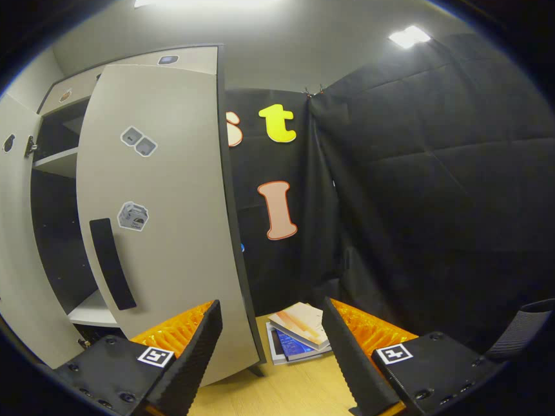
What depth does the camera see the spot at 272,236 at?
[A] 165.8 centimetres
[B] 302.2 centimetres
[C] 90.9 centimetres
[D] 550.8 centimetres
[C] 90.9 centimetres
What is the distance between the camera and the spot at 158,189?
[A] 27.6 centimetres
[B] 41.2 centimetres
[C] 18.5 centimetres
[A] 27.6 centimetres
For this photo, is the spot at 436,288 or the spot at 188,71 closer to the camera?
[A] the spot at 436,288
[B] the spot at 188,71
[B] the spot at 188,71
